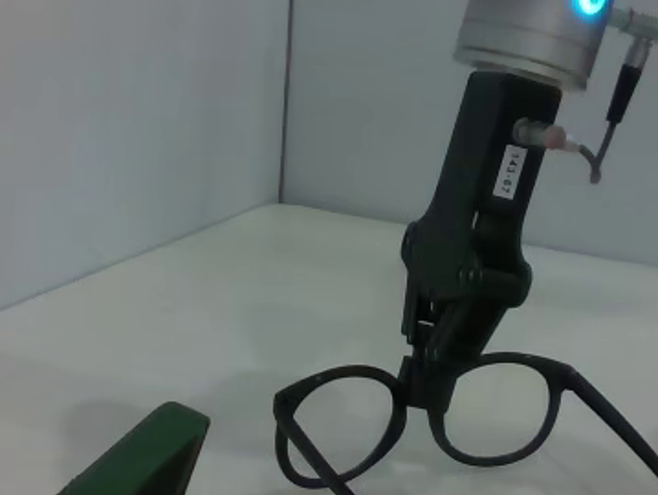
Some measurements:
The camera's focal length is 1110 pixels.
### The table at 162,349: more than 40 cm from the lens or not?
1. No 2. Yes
2

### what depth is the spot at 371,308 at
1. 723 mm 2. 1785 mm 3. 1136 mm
1

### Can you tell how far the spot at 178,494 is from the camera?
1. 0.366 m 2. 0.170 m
1

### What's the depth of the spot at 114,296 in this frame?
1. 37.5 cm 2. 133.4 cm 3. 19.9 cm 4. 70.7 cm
4

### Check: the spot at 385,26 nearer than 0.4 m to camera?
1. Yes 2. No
2

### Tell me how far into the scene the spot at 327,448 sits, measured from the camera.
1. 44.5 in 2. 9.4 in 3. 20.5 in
3

